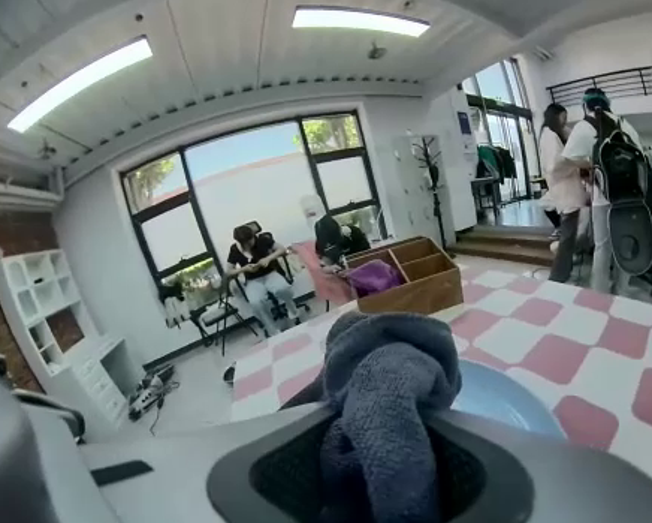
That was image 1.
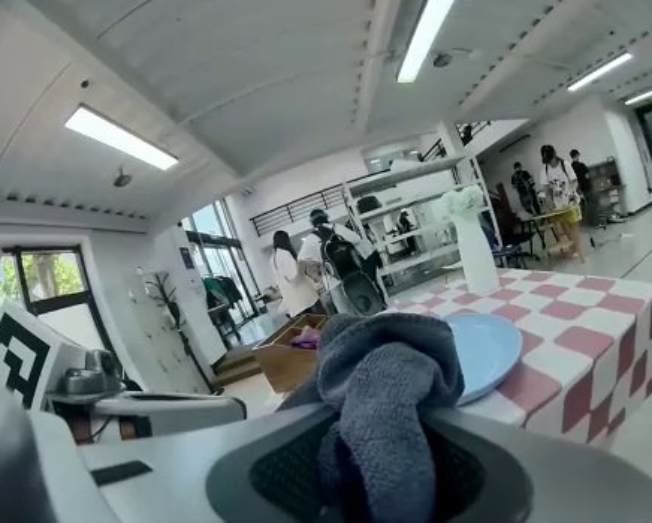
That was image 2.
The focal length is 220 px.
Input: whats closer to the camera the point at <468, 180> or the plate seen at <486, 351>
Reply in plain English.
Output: Of the two, the point at <468, 180> and the plate seen at <486, 351>, the one nearest the camera is the plate seen at <486, 351>.
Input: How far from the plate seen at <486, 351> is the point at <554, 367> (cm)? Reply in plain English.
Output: The direct distance between the point at <554, 367> and the plate seen at <486, 351> works out to 10.6 centimetres.
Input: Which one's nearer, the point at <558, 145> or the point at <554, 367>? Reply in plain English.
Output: Looking at the point at <558, 145> and the point at <554, 367>, what sits nearer the lens is the point at <554, 367>.
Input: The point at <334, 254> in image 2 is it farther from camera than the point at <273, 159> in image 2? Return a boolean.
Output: False
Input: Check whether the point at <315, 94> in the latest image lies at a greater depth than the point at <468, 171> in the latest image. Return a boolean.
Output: False
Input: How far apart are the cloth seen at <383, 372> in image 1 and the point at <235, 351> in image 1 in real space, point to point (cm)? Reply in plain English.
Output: From the cloth seen at <383, 372> in image 1 to the point at <235, 351> in image 1 it is 282.8 centimetres.
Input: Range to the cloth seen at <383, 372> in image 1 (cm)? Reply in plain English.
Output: The range from the camera to the cloth seen at <383, 372> in image 1 is 7.4 centimetres.
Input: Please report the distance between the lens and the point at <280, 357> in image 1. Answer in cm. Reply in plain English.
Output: The distance from the camera to the point at <280, 357> in image 1 comes out to 41.7 centimetres.
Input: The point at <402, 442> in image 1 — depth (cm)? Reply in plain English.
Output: The estimated depth of the point at <402, 442> in image 1 from the camera is 5.5 centimetres.
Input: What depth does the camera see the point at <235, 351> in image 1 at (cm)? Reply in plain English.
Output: Seen from the camera, the point at <235, 351> in image 1 lies at a depth of 249.6 centimetres.
